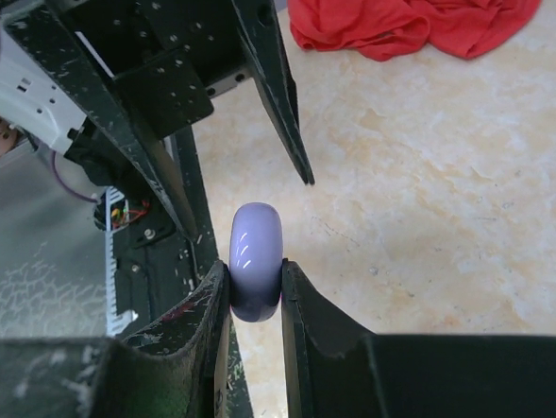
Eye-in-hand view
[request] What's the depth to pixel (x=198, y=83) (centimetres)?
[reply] 20.8
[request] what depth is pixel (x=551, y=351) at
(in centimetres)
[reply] 3.4
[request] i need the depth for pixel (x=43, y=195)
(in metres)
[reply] 0.649
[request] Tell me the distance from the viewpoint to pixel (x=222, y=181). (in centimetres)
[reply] 52.0
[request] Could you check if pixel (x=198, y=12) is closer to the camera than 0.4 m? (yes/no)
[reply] yes
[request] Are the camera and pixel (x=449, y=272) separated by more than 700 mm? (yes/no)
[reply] no
